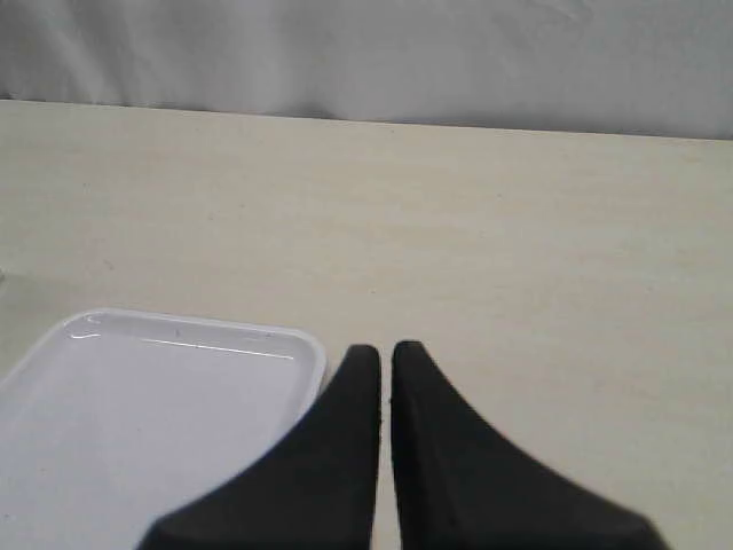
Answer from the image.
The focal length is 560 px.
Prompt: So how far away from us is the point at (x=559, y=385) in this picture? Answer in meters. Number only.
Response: 0.364

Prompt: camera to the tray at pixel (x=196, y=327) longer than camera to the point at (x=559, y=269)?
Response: No.

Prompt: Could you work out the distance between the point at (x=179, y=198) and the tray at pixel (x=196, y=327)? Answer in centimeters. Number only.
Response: 21.7

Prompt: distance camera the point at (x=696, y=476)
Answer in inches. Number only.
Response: 12.2

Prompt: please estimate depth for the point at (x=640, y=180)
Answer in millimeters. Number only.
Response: 585

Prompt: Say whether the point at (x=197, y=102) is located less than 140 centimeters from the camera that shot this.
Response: Yes.

